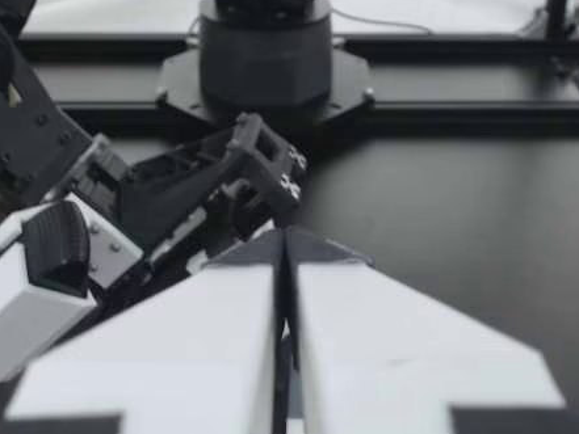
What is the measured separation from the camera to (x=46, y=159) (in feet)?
1.118

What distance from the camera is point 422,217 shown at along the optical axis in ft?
2.105

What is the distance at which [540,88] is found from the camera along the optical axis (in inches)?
32.58

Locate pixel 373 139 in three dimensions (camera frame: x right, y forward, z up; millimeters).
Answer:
(74, 743, 69)

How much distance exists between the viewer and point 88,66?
0.872m

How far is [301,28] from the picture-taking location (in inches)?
27.49

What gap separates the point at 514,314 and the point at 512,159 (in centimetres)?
20.4

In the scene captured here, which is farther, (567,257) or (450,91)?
(450,91)

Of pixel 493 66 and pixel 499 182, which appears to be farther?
pixel 493 66

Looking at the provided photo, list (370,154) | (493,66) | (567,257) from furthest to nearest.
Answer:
1. (493,66)
2. (370,154)
3. (567,257)

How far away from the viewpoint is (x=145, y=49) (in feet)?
2.941

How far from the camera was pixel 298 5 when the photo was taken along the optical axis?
0.682 metres

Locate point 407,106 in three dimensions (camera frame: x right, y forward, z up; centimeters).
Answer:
(10.7, 76.2, 10.1)

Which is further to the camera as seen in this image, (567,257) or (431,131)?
(431,131)

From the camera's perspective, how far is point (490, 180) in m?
0.686

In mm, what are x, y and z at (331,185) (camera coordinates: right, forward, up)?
(34, 679, 26)

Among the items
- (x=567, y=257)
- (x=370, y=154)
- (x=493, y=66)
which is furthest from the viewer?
(x=493, y=66)

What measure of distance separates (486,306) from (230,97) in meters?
0.309

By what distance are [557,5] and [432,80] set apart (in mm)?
169

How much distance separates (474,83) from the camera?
0.836 metres

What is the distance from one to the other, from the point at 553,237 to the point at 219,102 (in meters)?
0.312

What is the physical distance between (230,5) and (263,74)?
63mm

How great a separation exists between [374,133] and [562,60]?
26.8 cm
